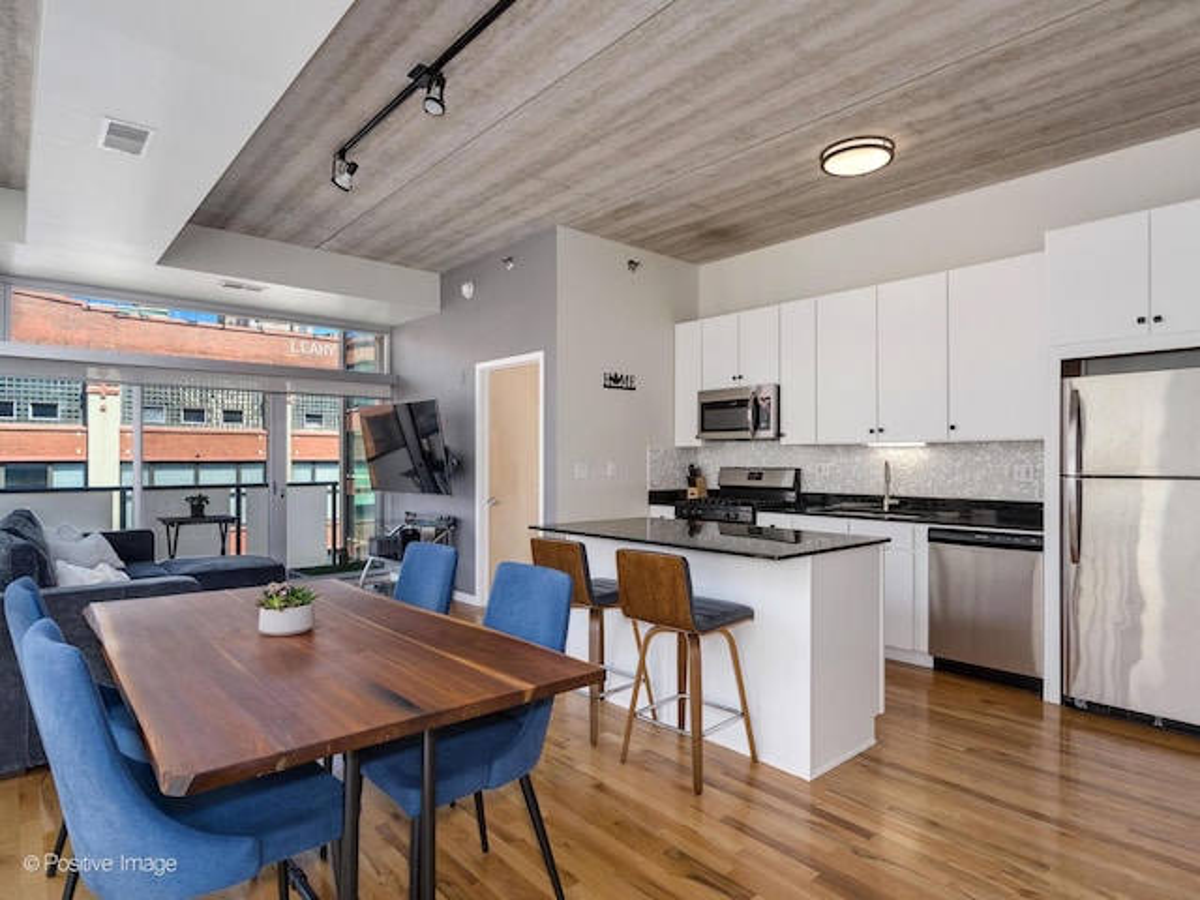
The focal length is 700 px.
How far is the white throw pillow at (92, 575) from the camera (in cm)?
332.8
